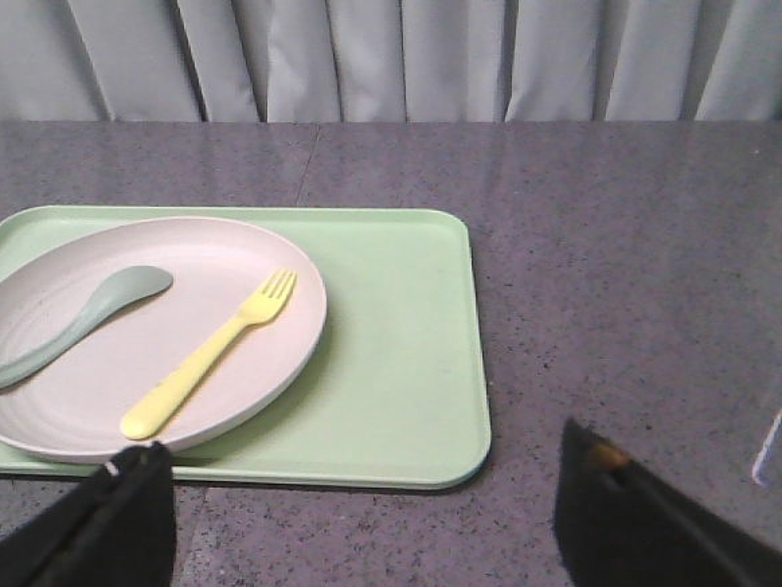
- the grey-green spoon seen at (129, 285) left/right from fingers (centimetres): left 16
- the round cream plate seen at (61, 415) side relative to gripper (left/right): left
- remaining end effector advance to the round cream plate (centimetres): 24
- the grey-green spoon approach depth from fingertips (centimetres): 34
